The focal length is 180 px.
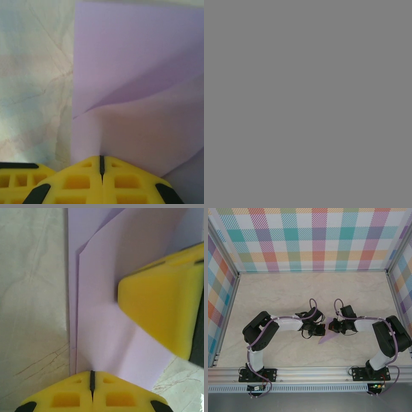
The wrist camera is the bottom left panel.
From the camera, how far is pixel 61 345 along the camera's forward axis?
79 millimetres

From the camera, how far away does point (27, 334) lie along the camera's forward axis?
0.224 feet

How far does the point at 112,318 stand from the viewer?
9.2cm

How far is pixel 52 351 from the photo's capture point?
0.251ft

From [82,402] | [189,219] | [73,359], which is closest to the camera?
[82,402]

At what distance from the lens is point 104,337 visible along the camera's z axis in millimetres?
92

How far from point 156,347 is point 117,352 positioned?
0.035 metres

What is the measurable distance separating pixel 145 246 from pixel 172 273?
1.55 inches

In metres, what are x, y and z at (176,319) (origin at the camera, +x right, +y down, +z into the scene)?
(0.025, 0.003, 0.062)

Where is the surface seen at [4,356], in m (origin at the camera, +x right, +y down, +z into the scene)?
(-0.037, 0.018, 0.065)

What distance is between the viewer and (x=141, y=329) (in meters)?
0.108

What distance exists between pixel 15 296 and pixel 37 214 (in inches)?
1.17

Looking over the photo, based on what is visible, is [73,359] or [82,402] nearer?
[82,402]

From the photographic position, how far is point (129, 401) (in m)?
0.070

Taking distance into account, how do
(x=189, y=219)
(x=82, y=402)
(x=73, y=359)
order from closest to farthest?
(x=82, y=402) < (x=73, y=359) < (x=189, y=219)

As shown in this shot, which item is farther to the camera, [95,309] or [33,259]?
[95,309]

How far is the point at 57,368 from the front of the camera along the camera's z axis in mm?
80

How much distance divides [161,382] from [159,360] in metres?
0.021

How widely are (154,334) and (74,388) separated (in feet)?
0.126

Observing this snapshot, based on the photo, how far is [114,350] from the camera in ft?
0.324

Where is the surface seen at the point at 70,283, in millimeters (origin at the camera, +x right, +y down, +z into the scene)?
(-13, -11, 74)

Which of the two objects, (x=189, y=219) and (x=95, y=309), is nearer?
(x=95, y=309)
